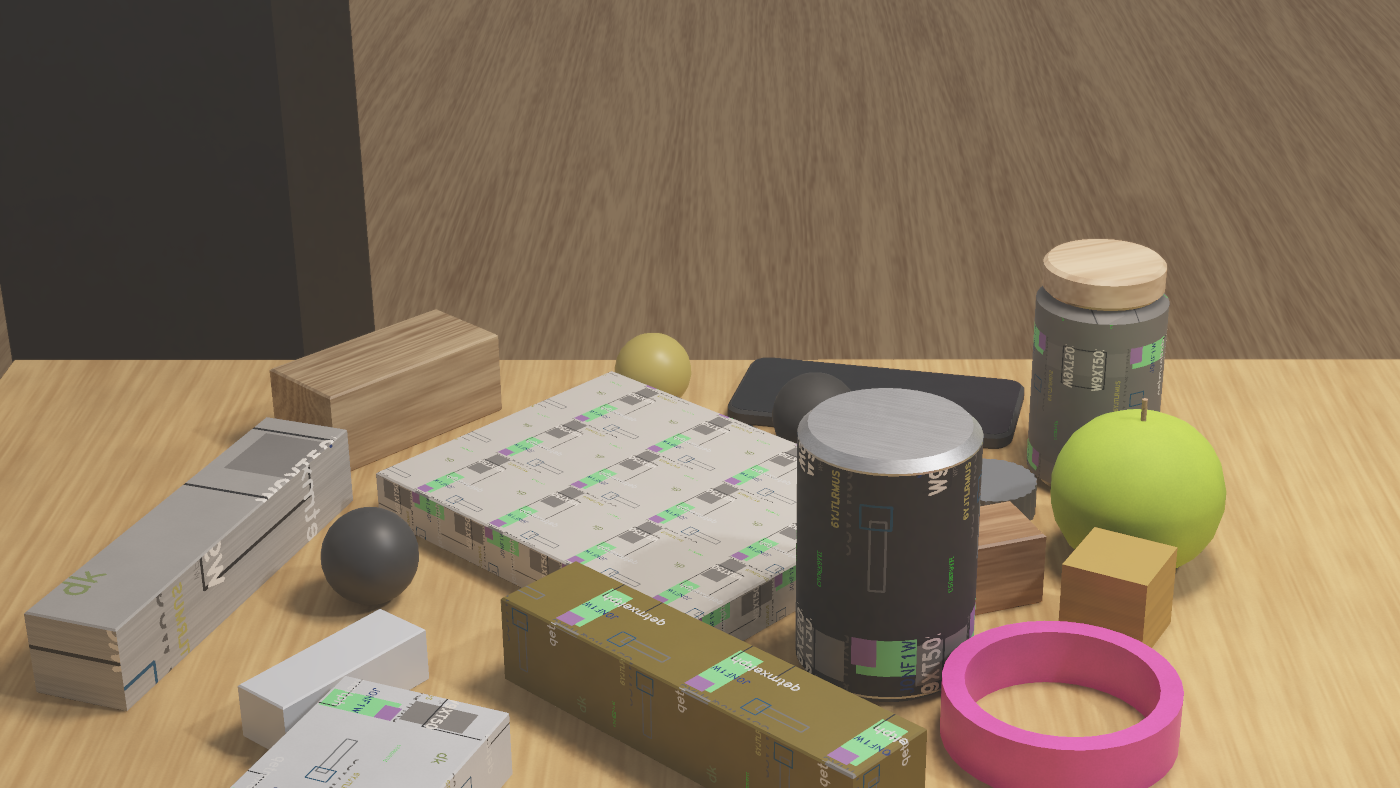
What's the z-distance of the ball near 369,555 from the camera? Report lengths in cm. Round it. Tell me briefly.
Around 95 centimetres.
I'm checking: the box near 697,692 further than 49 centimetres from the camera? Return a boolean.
true
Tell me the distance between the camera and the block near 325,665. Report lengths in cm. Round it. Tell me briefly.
About 88 centimetres.
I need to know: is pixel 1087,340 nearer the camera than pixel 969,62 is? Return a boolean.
true
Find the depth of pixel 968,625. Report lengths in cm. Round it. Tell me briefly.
Maybe 90 centimetres.
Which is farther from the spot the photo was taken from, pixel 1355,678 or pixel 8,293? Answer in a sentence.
The more distant is pixel 8,293.
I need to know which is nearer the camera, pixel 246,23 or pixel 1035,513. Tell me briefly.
pixel 1035,513
